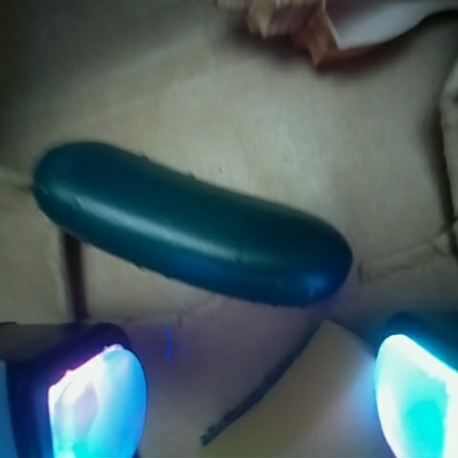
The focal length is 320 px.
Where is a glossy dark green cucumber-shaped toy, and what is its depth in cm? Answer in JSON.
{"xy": [226, 242], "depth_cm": 6.3}
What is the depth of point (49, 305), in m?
0.086
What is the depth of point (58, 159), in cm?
6.4
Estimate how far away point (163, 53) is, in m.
0.085
